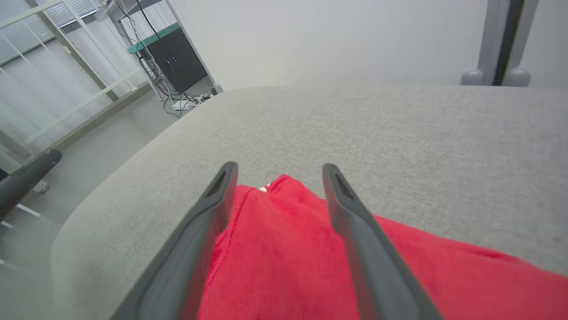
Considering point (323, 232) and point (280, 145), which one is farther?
point (280, 145)

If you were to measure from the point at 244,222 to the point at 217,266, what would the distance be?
35mm

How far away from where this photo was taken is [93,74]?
100.63 inches

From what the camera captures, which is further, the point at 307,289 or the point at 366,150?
the point at 366,150

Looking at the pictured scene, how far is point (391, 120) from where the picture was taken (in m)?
0.247

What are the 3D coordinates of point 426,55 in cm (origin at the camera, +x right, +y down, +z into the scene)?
(33.6, -23.7, 50.1)

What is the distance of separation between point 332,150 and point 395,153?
63 millimetres

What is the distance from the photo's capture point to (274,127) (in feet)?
1.057

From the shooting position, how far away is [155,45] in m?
1.686

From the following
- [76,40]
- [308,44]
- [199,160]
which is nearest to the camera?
[199,160]

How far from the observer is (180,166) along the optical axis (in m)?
0.333

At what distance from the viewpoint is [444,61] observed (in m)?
0.488

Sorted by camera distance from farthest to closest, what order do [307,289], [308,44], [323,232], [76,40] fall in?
[76,40]
[308,44]
[323,232]
[307,289]

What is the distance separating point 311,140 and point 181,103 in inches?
72.00

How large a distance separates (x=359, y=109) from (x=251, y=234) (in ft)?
0.709

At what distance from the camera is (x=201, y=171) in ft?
0.981

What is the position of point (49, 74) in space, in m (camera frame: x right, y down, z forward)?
(-2.643, -0.933, 2.316)

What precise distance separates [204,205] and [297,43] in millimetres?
706

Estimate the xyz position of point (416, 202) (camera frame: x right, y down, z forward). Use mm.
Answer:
(101, 35, 163)

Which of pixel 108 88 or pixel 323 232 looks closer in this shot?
pixel 323 232

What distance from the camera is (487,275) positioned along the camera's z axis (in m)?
0.105

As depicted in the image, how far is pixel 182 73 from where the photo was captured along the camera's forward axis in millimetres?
1857

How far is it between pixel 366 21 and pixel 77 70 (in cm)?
335.2
